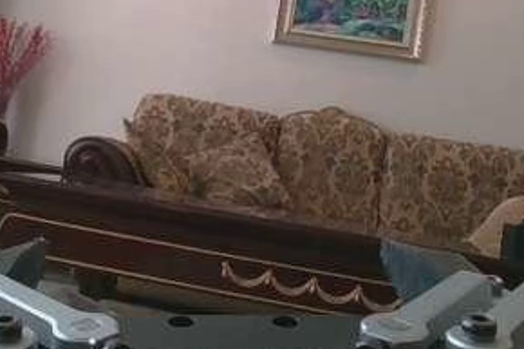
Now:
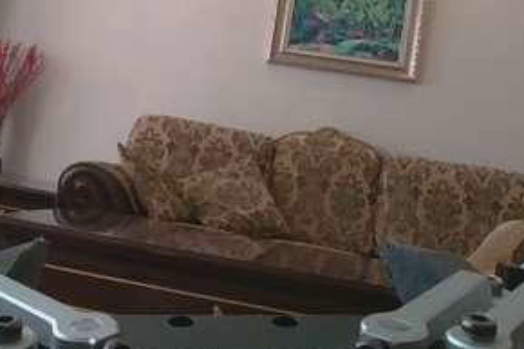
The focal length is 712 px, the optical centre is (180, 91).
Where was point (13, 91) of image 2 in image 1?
[18, 70]
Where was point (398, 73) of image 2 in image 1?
[402, 52]
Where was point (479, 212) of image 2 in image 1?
[484, 189]
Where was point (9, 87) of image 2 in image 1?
[15, 67]
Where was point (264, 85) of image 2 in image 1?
[269, 65]
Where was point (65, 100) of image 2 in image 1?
[71, 80]
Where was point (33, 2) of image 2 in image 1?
out of view
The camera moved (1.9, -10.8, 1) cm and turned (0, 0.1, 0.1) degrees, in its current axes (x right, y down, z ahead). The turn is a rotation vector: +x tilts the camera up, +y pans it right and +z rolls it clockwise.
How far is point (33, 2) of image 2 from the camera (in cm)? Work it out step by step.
In image 1: out of view, so can't triangulate
Estimated depth ≈ 420.7 cm
